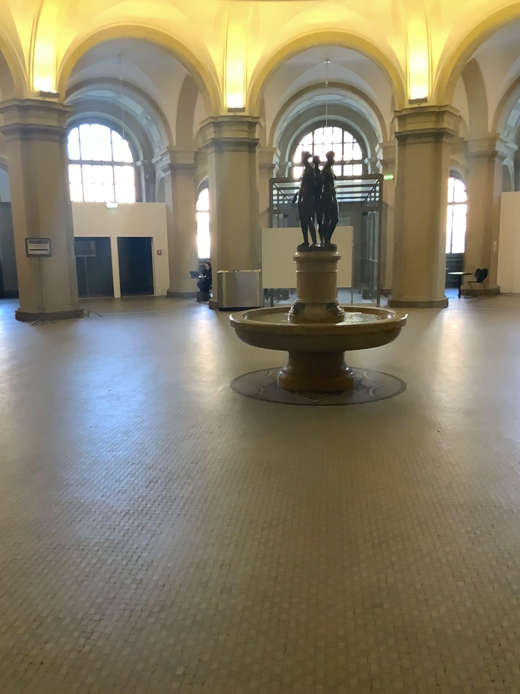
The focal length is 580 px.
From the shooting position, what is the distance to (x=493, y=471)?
3.95 m

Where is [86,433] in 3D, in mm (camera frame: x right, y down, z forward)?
(-1438, 788, 4805)

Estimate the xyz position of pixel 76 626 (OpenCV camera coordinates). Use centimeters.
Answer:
(-75, 118, 236)

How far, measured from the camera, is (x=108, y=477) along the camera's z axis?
3914mm

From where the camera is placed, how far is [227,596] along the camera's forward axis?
254 centimetres

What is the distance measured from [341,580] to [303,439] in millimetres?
1993

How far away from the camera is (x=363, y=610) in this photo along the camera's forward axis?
2.44 meters

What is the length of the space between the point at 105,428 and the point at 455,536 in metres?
3.03

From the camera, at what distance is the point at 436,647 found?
87.0 inches

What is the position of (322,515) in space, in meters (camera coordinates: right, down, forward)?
(0.37, 1.01, 3.32)

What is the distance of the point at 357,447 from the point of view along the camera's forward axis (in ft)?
14.5

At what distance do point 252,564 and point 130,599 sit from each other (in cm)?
60

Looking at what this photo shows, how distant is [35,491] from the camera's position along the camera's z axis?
3709 mm

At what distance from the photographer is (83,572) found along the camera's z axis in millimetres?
2760

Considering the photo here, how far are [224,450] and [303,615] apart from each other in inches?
81.4

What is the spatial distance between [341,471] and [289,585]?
4.68 ft

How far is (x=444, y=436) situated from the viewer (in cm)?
464
